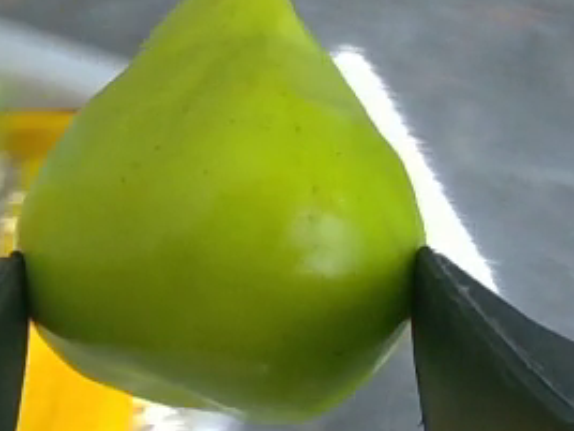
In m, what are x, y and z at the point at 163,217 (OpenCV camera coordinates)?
(-0.019, 0.000, 0.126)

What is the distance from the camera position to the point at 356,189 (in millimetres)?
133

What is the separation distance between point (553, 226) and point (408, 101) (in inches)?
4.26

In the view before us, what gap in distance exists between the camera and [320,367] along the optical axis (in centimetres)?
13.6

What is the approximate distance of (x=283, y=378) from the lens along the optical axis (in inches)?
5.30

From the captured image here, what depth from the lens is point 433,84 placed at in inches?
17.08

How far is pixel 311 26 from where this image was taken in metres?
0.41

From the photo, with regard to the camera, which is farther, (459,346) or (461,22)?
(461,22)

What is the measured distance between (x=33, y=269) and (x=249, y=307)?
0.128ft

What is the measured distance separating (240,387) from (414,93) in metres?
0.32

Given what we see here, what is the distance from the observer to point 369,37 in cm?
42.2

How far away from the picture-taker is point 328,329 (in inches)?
5.20

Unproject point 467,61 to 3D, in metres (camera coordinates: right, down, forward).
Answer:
(0.093, -0.080, 0.437)

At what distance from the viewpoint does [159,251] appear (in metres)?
0.13

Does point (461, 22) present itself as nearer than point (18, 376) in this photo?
No

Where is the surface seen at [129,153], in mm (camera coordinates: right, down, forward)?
(-25, -10, 131)

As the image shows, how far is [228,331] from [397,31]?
323 mm

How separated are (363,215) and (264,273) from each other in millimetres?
19

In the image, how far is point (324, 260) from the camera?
128 mm

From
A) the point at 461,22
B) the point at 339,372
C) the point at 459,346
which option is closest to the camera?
the point at 459,346

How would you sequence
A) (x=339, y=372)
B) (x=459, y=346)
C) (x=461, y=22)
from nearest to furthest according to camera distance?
(x=459, y=346) < (x=339, y=372) < (x=461, y=22)
